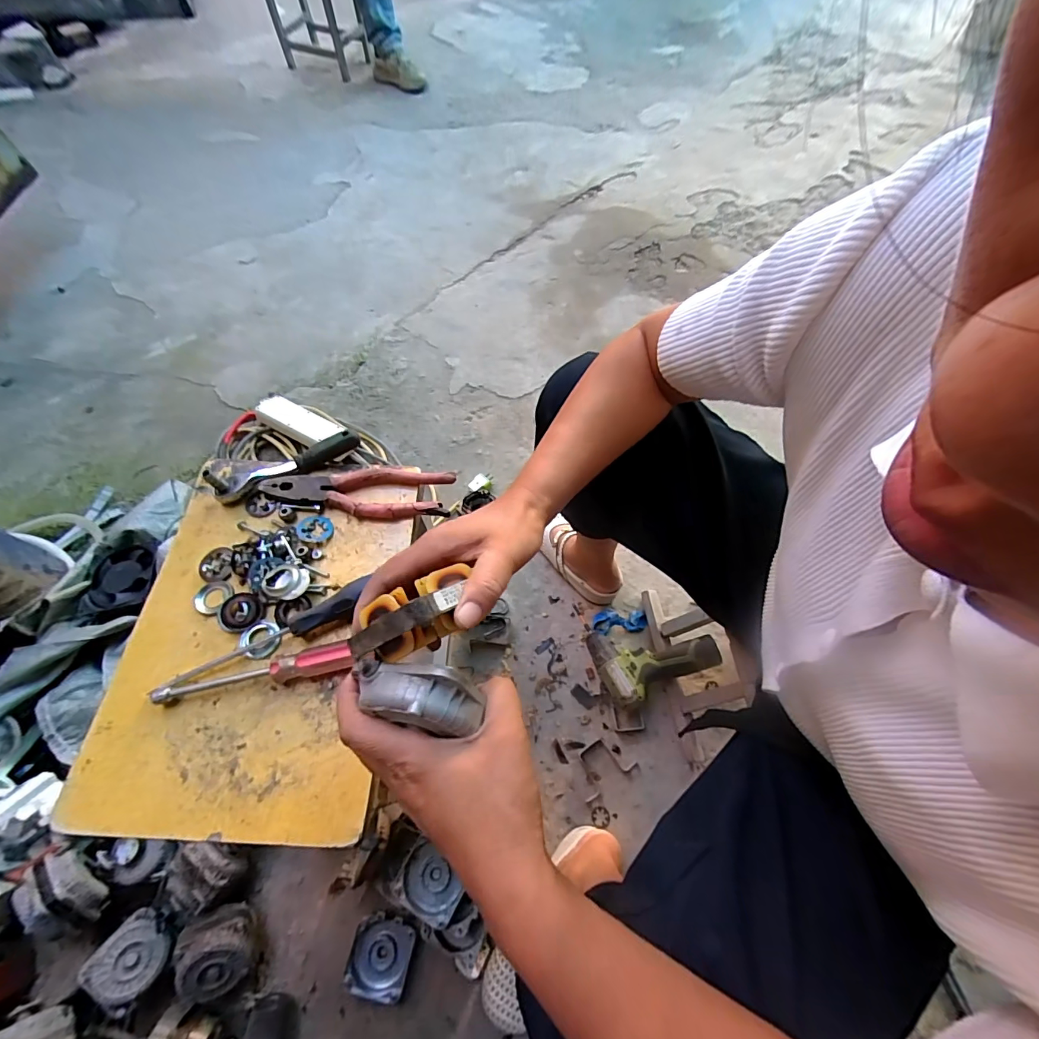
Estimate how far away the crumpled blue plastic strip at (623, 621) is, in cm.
84.6
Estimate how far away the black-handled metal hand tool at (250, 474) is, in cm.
46.4
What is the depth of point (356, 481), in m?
0.445
